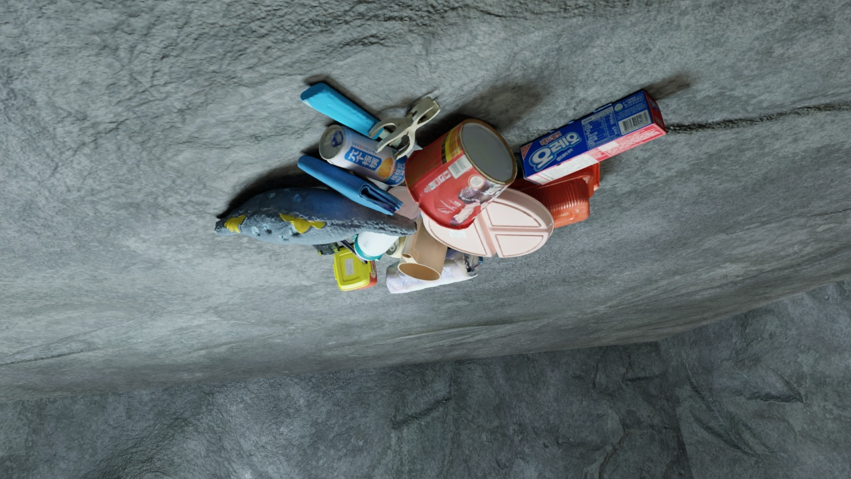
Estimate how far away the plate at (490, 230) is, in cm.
104.5
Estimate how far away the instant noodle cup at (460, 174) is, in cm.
86.9
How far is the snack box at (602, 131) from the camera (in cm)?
90.7
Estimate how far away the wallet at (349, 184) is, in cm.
88.6
